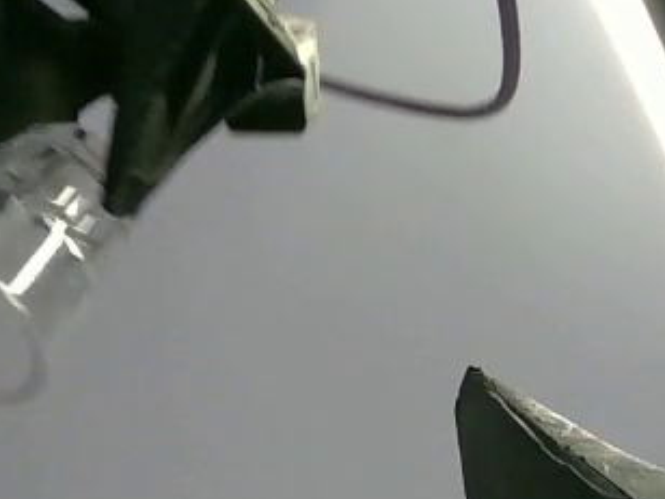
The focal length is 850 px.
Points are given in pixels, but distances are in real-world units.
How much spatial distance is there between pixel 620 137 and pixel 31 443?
30.14 inches

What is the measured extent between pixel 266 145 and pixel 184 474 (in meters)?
0.331

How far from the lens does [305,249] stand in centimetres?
80.7

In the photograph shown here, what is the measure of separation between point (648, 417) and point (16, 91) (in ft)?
2.577

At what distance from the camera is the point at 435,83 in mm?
959

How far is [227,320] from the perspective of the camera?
0.745 m

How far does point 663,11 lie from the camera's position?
2100 millimetres

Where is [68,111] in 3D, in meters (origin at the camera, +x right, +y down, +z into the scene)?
(-0.096, -0.050, 0.303)

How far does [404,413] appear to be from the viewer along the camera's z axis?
2.560 ft

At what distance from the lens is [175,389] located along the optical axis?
2.299 feet

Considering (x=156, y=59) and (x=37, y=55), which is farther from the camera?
(x=37, y=55)

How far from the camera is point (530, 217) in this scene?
37.03 inches

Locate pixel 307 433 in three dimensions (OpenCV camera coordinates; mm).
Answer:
(-23, 159, 733)

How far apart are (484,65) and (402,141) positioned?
16.5 centimetres

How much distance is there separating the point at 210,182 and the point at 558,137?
43.3cm

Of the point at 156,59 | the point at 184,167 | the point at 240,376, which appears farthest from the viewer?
the point at 184,167

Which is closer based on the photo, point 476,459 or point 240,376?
point 476,459

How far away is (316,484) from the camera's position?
2.355 ft

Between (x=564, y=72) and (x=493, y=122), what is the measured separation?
0.147m

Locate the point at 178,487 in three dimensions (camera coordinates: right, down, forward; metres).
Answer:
(-0.125, 0.192, 0.670)

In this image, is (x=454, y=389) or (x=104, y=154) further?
(x=454, y=389)

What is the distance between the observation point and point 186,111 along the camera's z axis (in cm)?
26.8

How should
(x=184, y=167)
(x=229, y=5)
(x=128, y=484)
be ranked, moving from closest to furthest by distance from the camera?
(x=229, y=5) < (x=128, y=484) < (x=184, y=167)
